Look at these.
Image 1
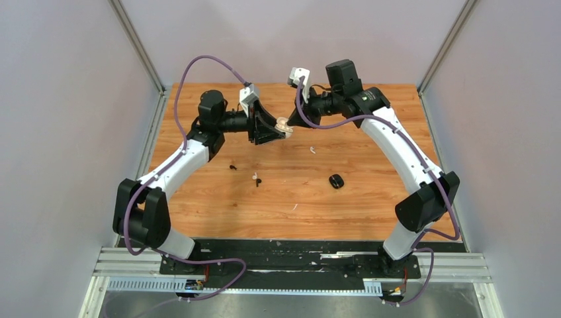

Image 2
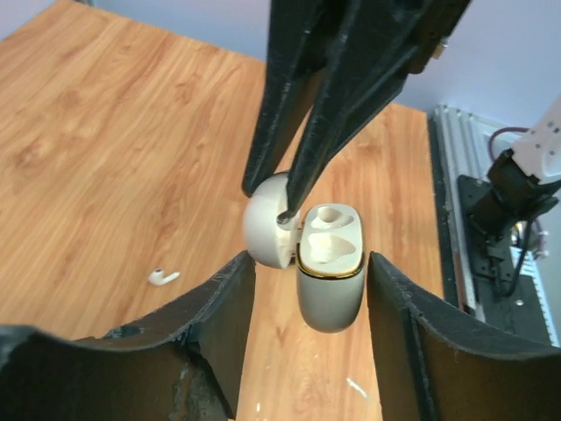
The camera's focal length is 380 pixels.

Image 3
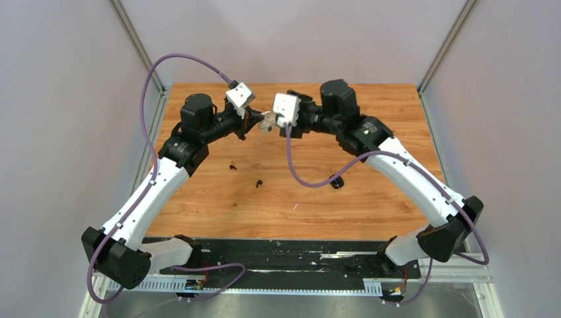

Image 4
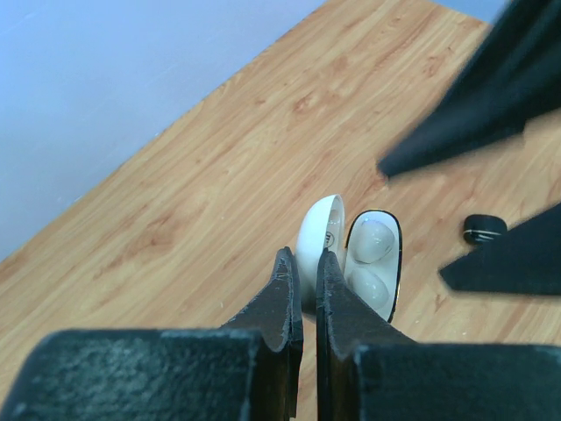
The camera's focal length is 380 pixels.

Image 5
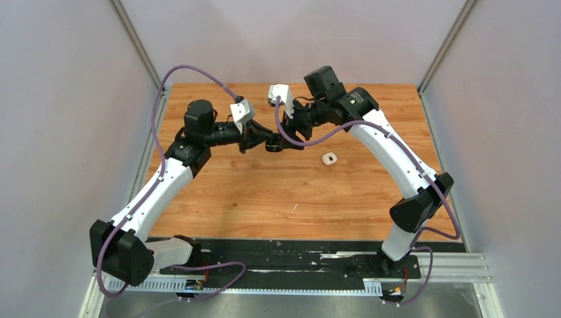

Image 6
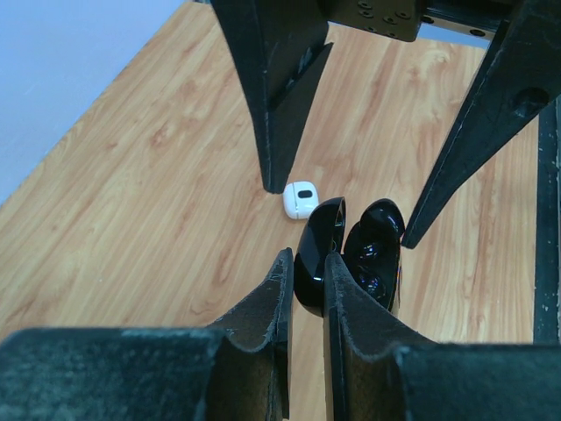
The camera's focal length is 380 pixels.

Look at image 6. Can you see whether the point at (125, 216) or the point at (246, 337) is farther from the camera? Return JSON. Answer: {"result": "point at (125, 216)"}
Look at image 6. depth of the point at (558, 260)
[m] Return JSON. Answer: {"result_m": 0.432}
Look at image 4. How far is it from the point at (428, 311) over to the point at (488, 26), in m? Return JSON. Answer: {"result_m": 0.552}
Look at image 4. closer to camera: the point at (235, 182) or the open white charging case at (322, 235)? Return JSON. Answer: {"result": "open white charging case at (322, 235)"}
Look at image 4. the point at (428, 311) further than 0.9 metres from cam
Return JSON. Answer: {"result": false}
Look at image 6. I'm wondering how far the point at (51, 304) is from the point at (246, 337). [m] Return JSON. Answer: {"result_m": 0.492}
